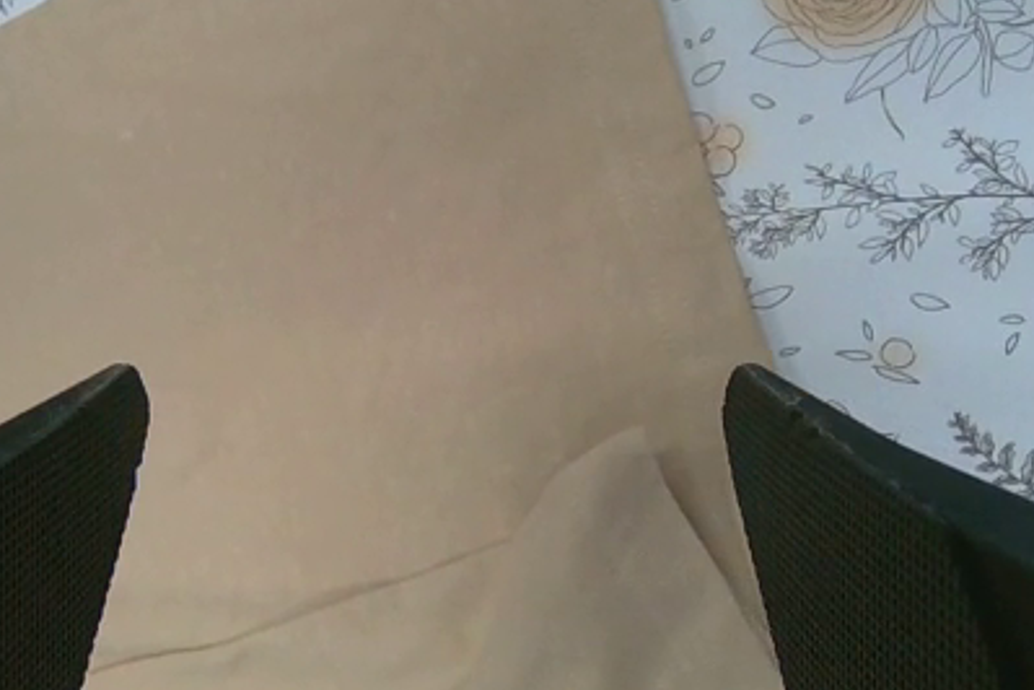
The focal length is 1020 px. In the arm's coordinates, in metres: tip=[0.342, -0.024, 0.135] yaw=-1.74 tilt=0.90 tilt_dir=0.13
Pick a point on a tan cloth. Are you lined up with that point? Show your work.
Tan cloth: pixel (260, 143)
Where the gripper would land if it went straight down: (601, 322)
Offset right in the image: about -0.100 m
Offset up in the image: about 0.049 m
Image right, in the arm's axes = (cos(yaw), sin(yaw)) = (cos(-1.74), sin(-1.74)) = (-0.168, -0.986)
Image up, in the arm's axes = (-sin(yaw), cos(yaw)) = (0.986, -0.168)
Move = offset right * image right + offset up * image up = -0.100 * (-0.168, -0.986) + 0.049 * (0.986, -0.168) = (0.065, 0.090) m
New position = tip + move = (0.342, -0.024) + (0.065, 0.090) = (0.407, 0.066) m
Length of the move = sqrt(0.065^2 + 0.090^2) = 0.111 m
Lined up (within 0.02 m)? 0.111 >= 0.02, so no
